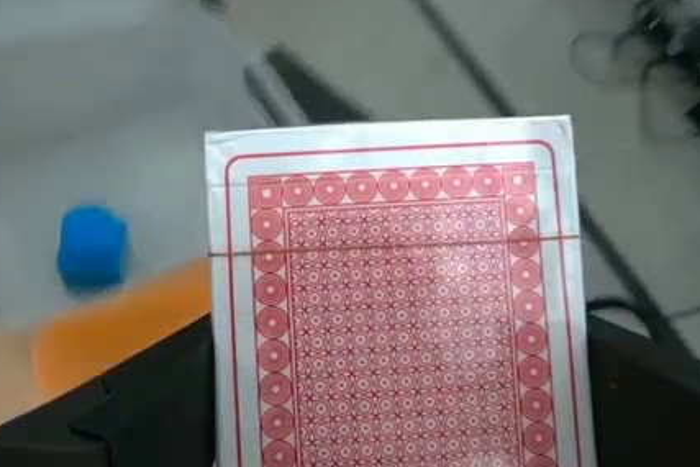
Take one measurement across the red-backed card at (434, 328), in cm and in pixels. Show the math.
Actual size ≈ 6.2 cm
Edge pixels: (215, 337), (582, 323)
Size in pixels = √((582 − 215)² + (337 − 323)²) = 367 px
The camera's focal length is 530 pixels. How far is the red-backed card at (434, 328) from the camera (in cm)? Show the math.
Distance from the camera = focal length × actual size ÷ size in pixels = 530 × 6.2 ÷ 367 = 9.0 cm
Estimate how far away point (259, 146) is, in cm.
9.1
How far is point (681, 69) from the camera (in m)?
2.04
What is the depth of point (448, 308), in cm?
9.0
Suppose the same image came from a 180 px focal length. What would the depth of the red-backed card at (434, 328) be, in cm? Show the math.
Distance from the camera = focal length × actual size ÷ size in pixels = 180 × 6.2 ÷ 367 = 3.0 cm
